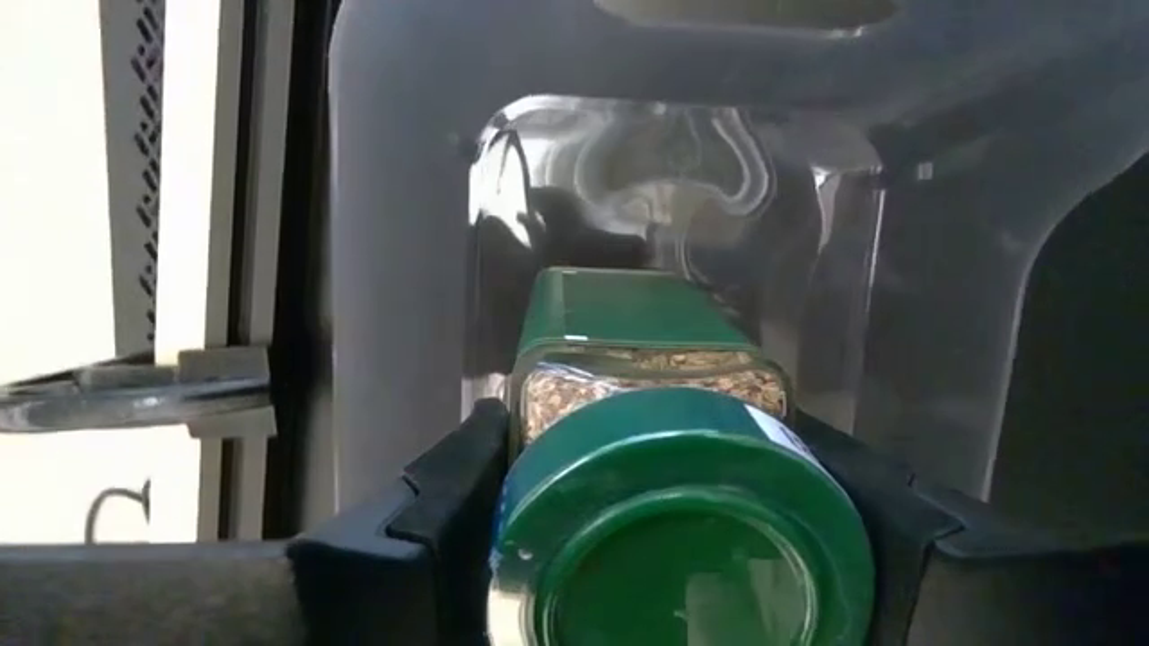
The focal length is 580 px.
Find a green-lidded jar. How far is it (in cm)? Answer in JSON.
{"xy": [679, 532], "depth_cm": 6.1}
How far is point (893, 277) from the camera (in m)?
0.180
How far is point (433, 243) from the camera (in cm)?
17.7
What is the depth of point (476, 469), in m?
0.075
